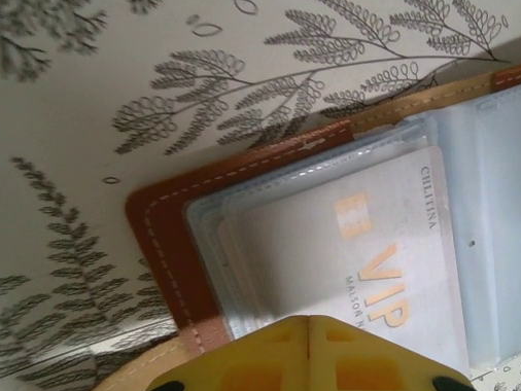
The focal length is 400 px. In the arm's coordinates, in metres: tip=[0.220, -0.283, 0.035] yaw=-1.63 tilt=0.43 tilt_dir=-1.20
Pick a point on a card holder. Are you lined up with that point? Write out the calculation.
Card holder: at (515, 228)
Spot straight below the gripper: (290, 310)
Gap right in the image ~ 0.071 m
Gap up in the image ~ 0.012 m
Image right, in the arm's axes = (cos(yaw), sin(yaw)) = (cos(-1.63), sin(-1.63)) = (-0.059, -0.998)
Image up, in the arm's axes = (-sin(yaw), cos(yaw)) = (0.998, -0.059)
Move = gap right * image right + gap up * image up = 0.071 * (-0.059, -0.998) + 0.012 * (0.998, -0.059) = (0.008, -0.072) m
New position = tip + move = (0.220, -0.283) + (0.008, -0.072) = (0.228, -0.355) m
Distance to move = sqrt(0.008**2 + (-0.072)**2) = 0.072 m
Lined up (within 0.02 m)? 0.072 >= 0.02, so no
